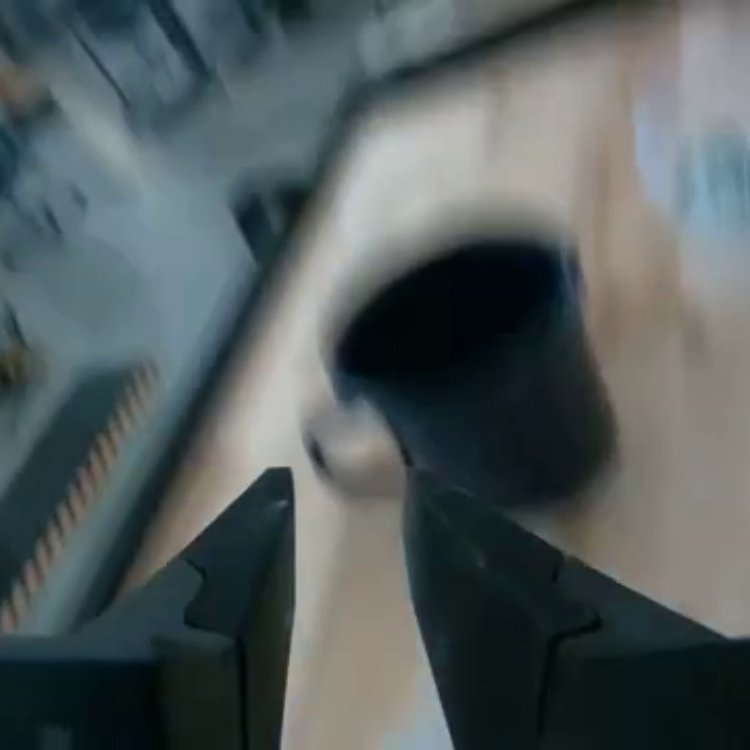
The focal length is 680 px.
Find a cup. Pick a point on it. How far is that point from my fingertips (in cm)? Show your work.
Where the fingertips would meet: at (351, 499), depth ≈ 11.0 cm
Cup: at (471, 376), depth ≈ 22.2 cm
Forward = object depth − fingertip depth = 22.2 − 11.0 = 11.2 cm
Right of the fingertips ≈ 5.0 cm
Down from the fingertips ≈ -2.1 cm
Distance = √(forward² + right² + down²) = √(11.2² + 5.0² + (-2.1)²) = 12.4 cm
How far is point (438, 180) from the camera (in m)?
0.468
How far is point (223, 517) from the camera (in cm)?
8.7
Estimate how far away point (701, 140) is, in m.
0.351
